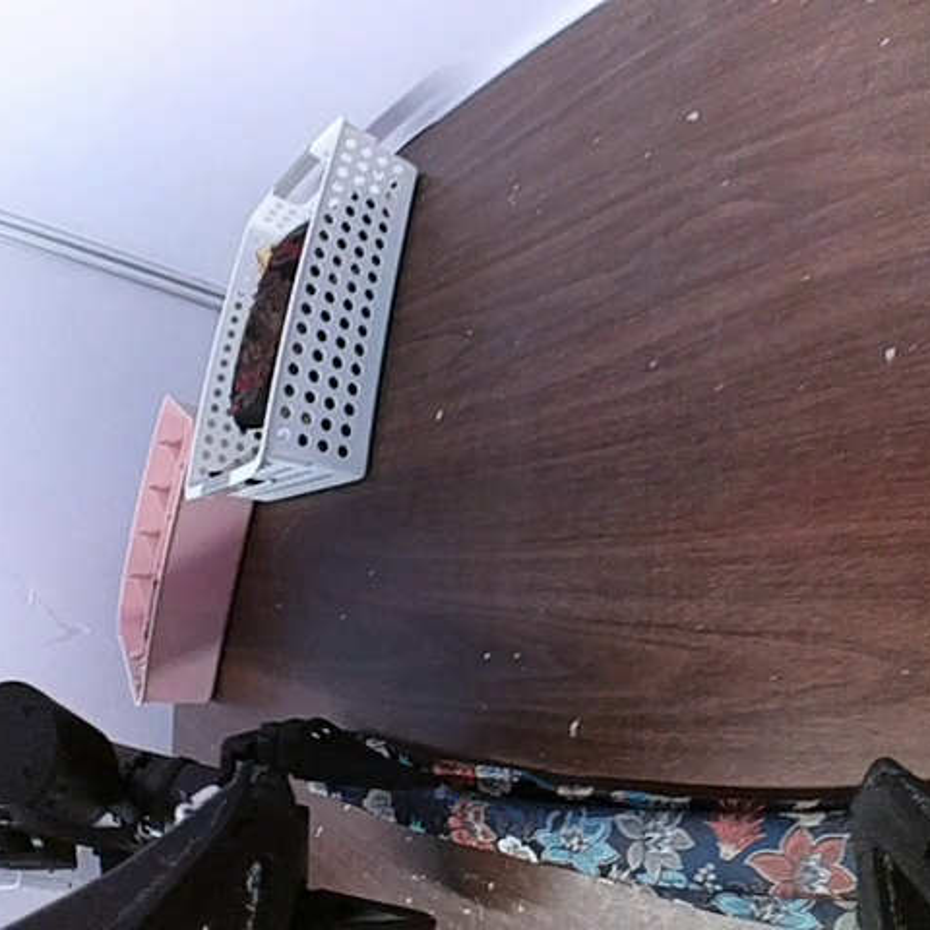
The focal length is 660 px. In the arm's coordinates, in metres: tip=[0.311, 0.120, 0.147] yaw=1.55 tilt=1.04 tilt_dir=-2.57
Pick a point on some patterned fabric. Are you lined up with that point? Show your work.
Patterned fabric: at (752, 857)
Where the gripper would land if lowered straight down: (866, 741)
Gap right in the image ≈ -0.036 m
Gap up in the image ≈ -0.037 m
Image right, in the arm's axes = (cos(yaw), sin(yaw)) = (cos(1.55), sin(1.55)) = (0.021, 1.000)
Image up, in the arm's axes = (-sin(yaw), cos(yaw)) = (-1.000, 0.021)
Move = gap right × image right + gap up × image up = -0.036 × (0.021, 1.000) + (-0.037) × (-1.000, 0.021) = (0.036, -0.037) m
Target = tip + move = (0.311, 0.120) + (0.036, -0.037) = (0.347, 0.083) m
Length of the move = √(0.036² + (-0.037)²) = 0.052 m
Lined up (within 0.02 m)? 0.052 ≥ 0.02, so no
